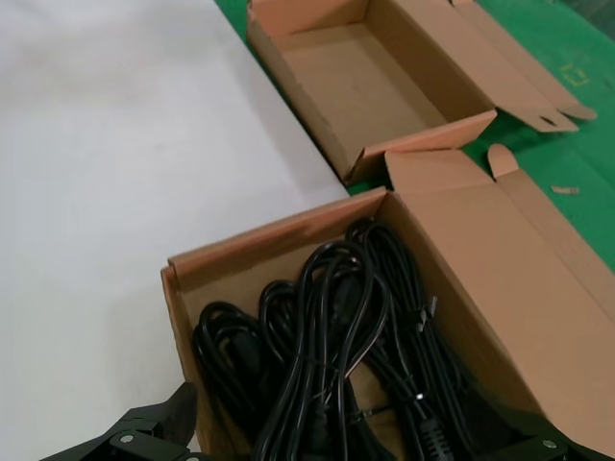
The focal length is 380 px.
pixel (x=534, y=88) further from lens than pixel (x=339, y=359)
Yes
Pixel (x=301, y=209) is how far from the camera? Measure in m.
0.346 metres
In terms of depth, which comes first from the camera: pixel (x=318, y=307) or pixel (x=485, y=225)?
Pixel (x=318, y=307)
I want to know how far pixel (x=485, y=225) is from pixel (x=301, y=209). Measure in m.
0.174 metres
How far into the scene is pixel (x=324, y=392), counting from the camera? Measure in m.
0.216 metres
